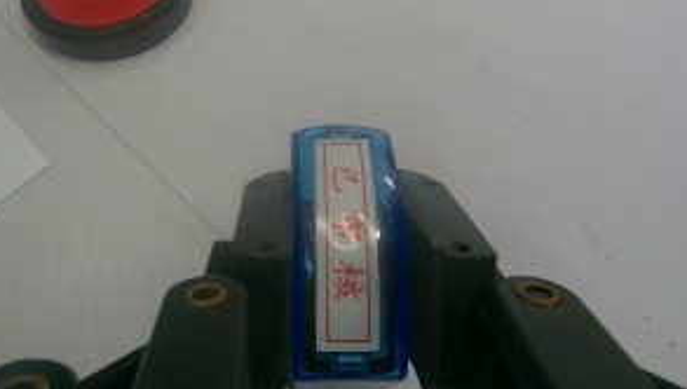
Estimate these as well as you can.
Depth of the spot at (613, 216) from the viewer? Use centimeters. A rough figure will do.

18 cm

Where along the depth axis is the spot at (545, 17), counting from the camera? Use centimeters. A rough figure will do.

22 cm

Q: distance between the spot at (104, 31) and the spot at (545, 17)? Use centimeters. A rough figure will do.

18 cm

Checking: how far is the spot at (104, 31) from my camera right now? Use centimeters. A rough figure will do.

19 cm

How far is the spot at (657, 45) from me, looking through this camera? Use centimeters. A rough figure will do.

21 cm

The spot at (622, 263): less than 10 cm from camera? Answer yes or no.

No

